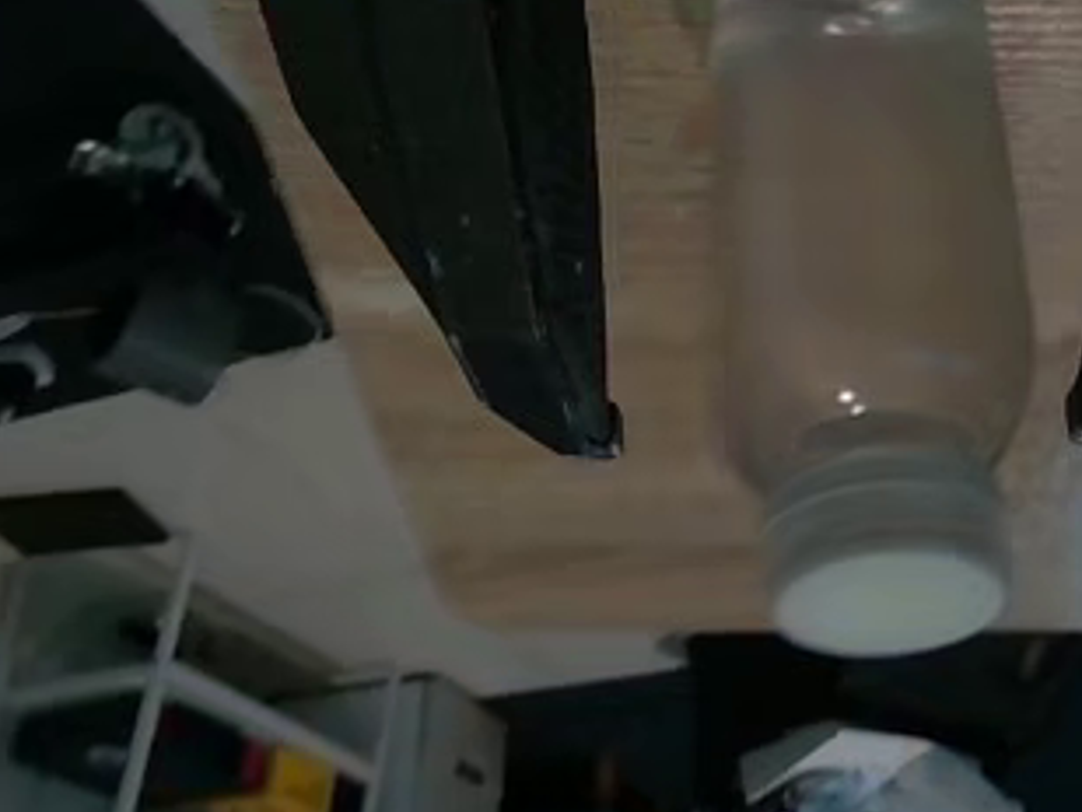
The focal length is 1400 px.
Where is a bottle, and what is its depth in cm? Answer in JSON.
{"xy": [859, 257], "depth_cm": 16.8}
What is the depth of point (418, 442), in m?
0.363
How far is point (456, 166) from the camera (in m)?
0.074
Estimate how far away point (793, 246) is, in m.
0.169
